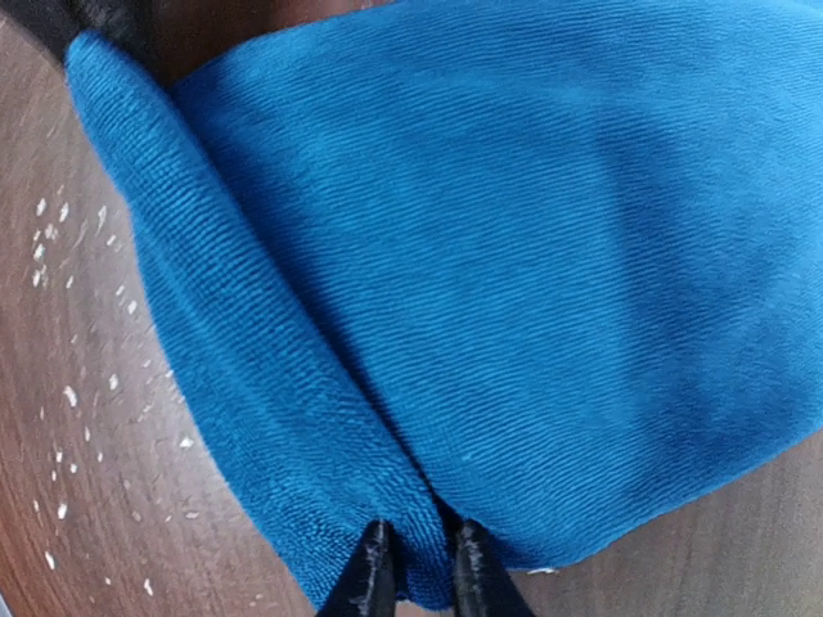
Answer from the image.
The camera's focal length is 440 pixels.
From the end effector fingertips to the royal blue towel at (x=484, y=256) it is 6.6 cm.
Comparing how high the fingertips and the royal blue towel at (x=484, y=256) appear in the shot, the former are lower.
